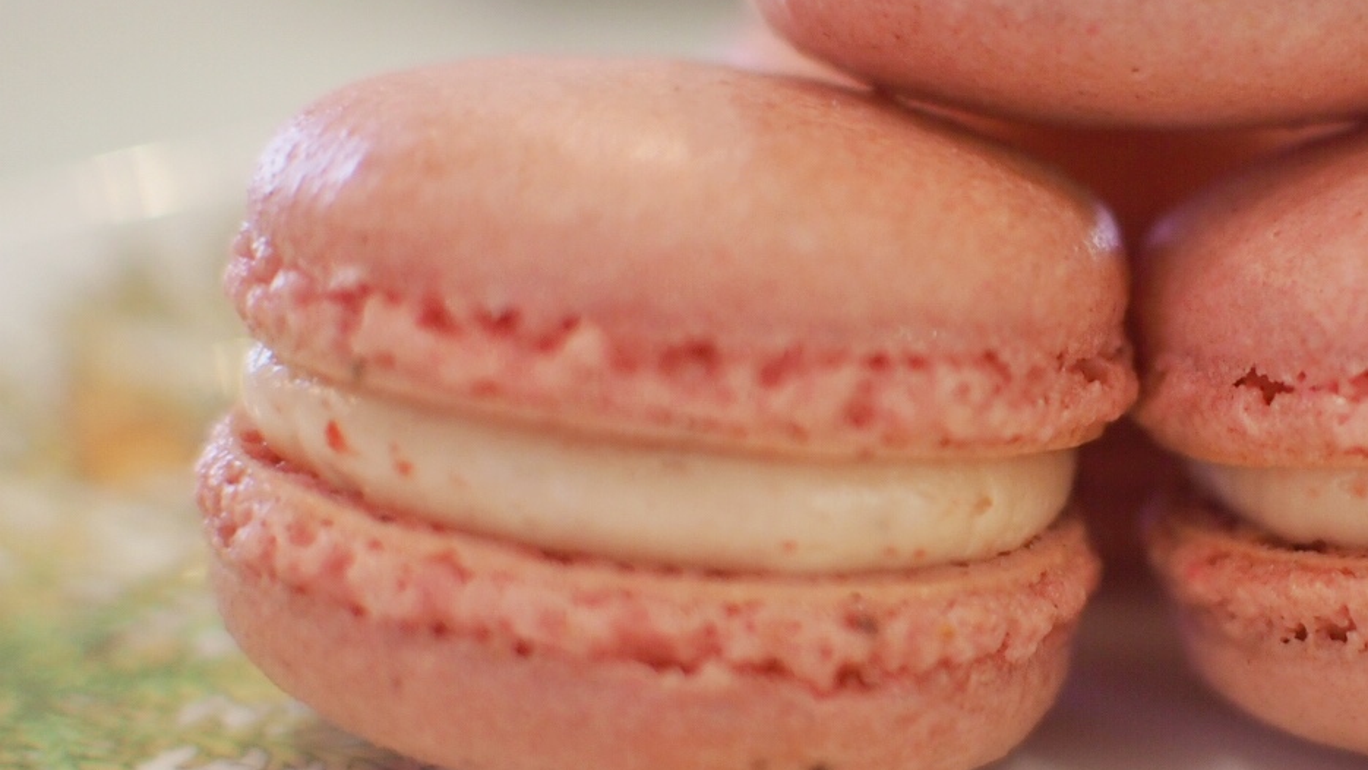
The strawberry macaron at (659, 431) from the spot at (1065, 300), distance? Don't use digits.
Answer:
Twenty-three millimetres
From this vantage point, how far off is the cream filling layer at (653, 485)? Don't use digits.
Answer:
One hundred sixty-four millimetres
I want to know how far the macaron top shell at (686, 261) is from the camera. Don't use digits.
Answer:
One hundred fifty-eight millimetres
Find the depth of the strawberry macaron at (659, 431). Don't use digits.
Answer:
One hundred sixty millimetres
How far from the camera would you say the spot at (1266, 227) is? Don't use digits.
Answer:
One hundred seventy-five millimetres
